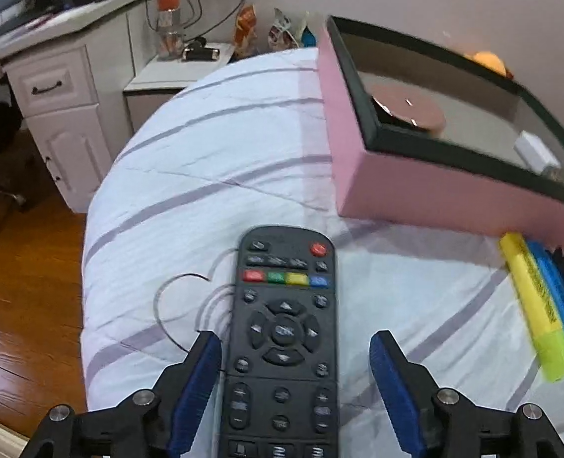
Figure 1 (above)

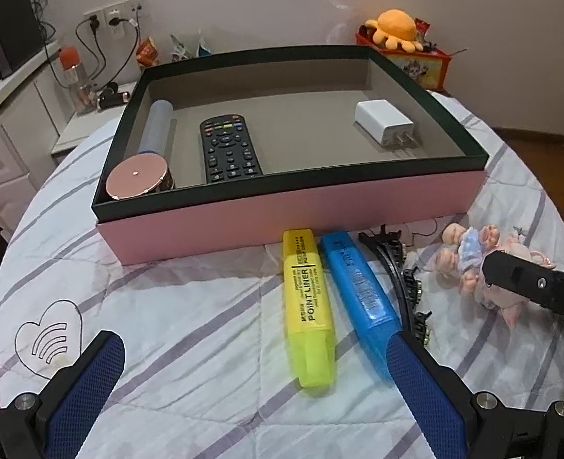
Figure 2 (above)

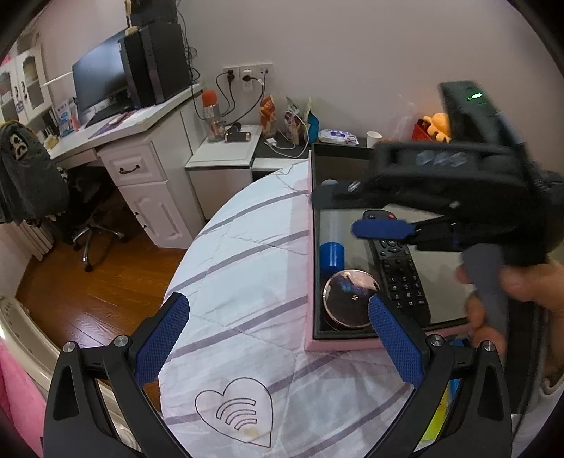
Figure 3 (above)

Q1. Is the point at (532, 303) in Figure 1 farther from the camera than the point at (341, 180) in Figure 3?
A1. no

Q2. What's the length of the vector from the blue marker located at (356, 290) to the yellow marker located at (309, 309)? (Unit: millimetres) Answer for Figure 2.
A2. ~31 millimeters

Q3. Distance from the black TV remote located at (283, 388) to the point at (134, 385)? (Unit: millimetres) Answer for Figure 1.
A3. ~59 millimeters

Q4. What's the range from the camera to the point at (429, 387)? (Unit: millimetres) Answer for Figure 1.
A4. ~74 millimeters

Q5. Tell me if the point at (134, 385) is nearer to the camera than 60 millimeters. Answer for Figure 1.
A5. no

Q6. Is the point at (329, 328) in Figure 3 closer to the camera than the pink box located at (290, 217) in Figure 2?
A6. yes

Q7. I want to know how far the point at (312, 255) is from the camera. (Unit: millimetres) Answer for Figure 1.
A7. ~134 millimeters

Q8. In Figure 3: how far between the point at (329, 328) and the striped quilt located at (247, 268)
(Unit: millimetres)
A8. ~108 millimeters

